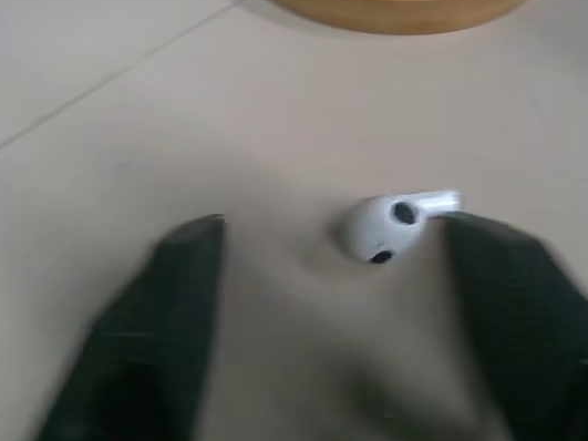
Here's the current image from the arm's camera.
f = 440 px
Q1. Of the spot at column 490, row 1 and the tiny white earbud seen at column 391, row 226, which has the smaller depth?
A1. The tiny white earbud seen at column 391, row 226

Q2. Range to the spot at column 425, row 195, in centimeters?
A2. 10.3 centimeters

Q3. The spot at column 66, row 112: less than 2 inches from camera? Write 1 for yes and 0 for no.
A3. 0

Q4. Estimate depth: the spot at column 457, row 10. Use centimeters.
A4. 15.4 centimeters

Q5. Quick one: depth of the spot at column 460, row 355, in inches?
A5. 3.5 inches

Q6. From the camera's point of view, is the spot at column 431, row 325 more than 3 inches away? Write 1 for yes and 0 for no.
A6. 1

